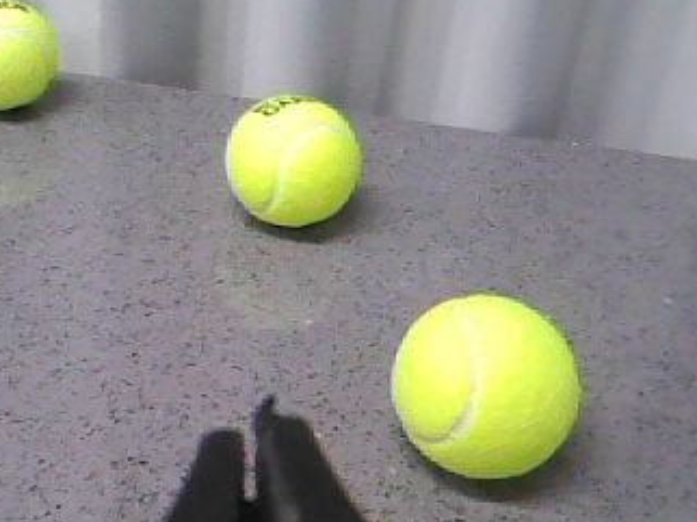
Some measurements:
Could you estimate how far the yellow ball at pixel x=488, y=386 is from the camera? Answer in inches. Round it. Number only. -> 15
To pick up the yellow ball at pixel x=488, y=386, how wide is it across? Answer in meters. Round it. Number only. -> 0.07
